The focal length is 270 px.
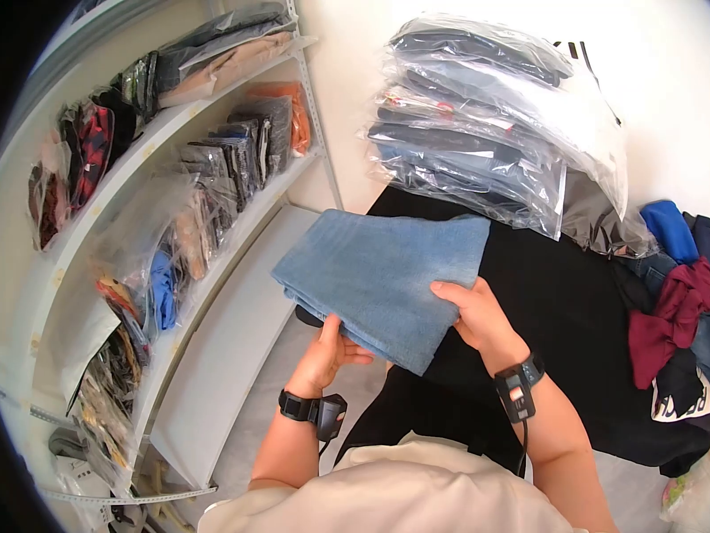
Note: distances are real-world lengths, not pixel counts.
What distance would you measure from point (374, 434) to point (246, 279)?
0.86 m

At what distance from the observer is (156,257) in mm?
544

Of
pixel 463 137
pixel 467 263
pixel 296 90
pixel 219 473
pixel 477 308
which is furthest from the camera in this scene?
pixel 219 473

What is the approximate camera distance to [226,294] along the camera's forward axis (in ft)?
3.72

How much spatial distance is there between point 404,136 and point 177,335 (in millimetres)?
722

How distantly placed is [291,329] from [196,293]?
542 millimetres

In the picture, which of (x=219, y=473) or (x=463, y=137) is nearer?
(x=463, y=137)

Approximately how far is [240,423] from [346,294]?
98.6cm

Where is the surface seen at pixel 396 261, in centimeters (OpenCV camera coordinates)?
(6.0, -0.8, 39.3)

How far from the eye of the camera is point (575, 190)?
1.598 ft

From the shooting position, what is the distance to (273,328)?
3.607 ft

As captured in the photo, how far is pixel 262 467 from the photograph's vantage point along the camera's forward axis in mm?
298

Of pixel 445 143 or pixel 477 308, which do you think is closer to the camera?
pixel 477 308

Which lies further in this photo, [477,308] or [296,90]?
[296,90]

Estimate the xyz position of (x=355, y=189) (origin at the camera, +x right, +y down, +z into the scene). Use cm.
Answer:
(-0.5, -34.3, 118.9)

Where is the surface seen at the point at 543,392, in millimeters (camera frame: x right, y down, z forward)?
(223, 153, 245)

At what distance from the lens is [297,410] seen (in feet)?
1.08

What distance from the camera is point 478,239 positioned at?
32.5 cm

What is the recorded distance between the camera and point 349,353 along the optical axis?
1.338ft

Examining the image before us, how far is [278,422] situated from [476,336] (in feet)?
0.97

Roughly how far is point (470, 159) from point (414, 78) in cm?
17.2

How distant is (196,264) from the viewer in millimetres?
652

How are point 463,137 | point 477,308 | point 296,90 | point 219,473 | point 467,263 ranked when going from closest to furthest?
point 477,308
point 467,263
point 463,137
point 296,90
point 219,473
